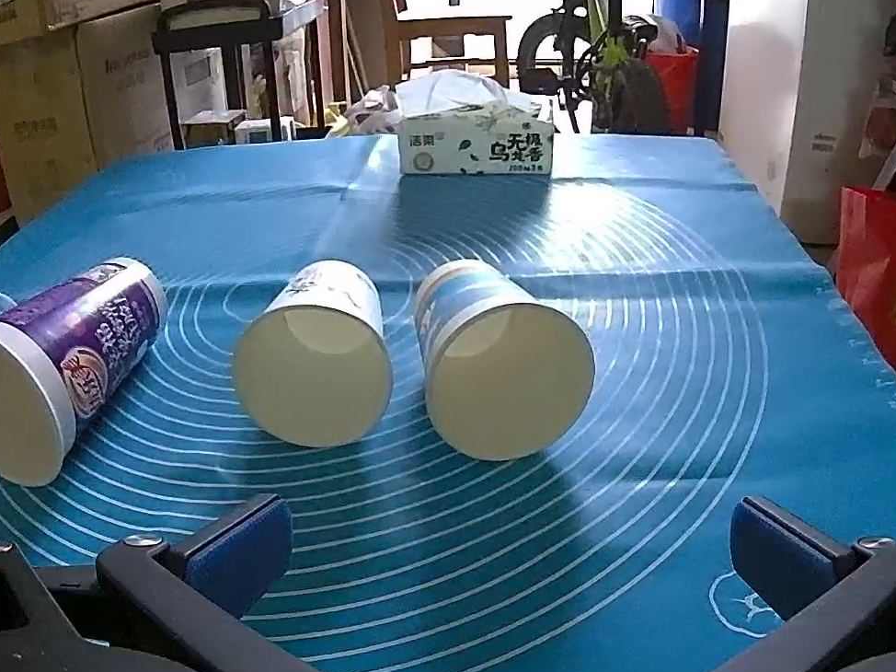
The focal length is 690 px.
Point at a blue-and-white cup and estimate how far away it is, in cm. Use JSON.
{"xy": [501, 356], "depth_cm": 26.6}
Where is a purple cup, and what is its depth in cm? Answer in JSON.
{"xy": [55, 365], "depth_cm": 24.8}
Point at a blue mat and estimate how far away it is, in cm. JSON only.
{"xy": [616, 214], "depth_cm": 51.4}
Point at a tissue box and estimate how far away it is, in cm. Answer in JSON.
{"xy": [478, 131], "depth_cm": 56.1}
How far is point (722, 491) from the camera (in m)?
0.271
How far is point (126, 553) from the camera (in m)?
0.081
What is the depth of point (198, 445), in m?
0.291
